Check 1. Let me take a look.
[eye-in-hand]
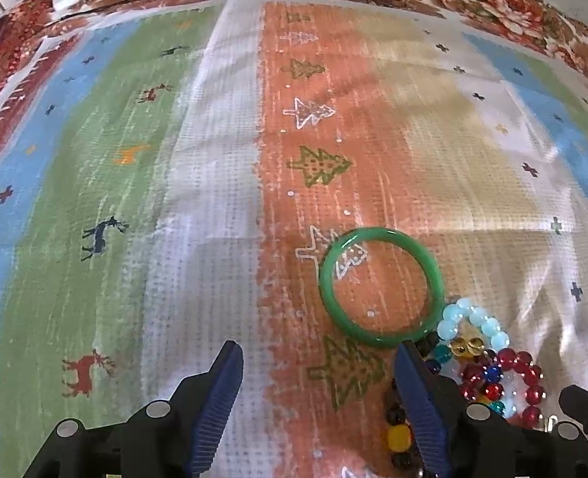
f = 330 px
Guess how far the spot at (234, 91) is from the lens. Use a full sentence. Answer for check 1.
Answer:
The distance between the lens and the spot at (234, 91) is 26.7 centimetres.
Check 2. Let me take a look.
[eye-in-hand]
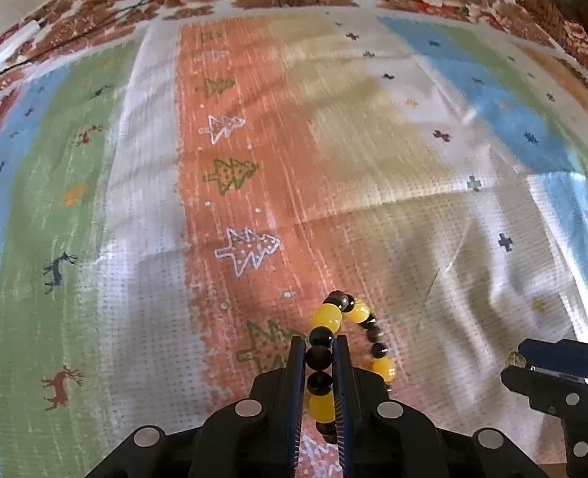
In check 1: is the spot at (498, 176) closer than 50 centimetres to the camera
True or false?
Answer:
True
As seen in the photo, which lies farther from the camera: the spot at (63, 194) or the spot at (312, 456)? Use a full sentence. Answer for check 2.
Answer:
In terms of distance to the camera, between the spot at (63, 194) and the spot at (312, 456) the larger belongs to the spot at (63, 194).
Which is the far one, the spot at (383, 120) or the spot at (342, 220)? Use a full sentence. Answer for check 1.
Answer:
Of the two, the spot at (383, 120) and the spot at (342, 220), the farther is the spot at (383, 120).
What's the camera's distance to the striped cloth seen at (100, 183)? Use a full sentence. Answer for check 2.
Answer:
The striped cloth seen at (100, 183) has a depth from the camera of 24.2 centimetres.
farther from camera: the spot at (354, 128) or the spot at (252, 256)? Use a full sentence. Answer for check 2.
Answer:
Measured from the camera, the farther of the spot at (354, 128) and the spot at (252, 256) is the spot at (354, 128).
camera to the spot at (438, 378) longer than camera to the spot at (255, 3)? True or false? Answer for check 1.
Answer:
False
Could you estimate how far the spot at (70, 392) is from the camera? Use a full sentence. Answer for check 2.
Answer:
From the look of it, the spot at (70, 392) is 15.0 centimetres from the camera.
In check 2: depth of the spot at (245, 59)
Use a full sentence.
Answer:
The picture puts the spot at (245, 59) at a depth of 34.3 centimetres.
